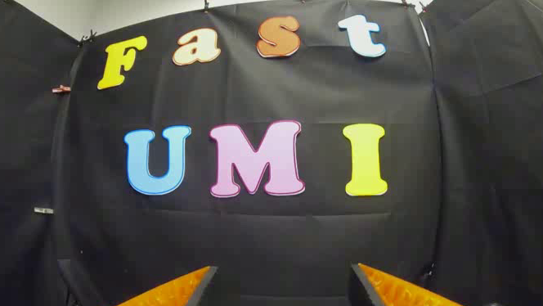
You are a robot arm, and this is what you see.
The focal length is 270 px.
| the black cloth booth wall at (x=263, y=240) / point (x=301, y=143) distance (inches) | 16.7 |
| point (x=356, y=251) distance from point (x=91, y=60) (inches) | 68.0 |
| farther one between the black cloth booth wall at (x=263, y=240) and point (x=163, y=133) | point (x=163, y=133) |
| true distance point (x=471, y=227) to point (x=163, y=133) (inches) | 49.5 |
| point (x=356, y=251) vs point (x=91, y=60) farther | point (x=91, y=60) |
| point (x=471, y=227) range from camera (inches) | 28.1 |
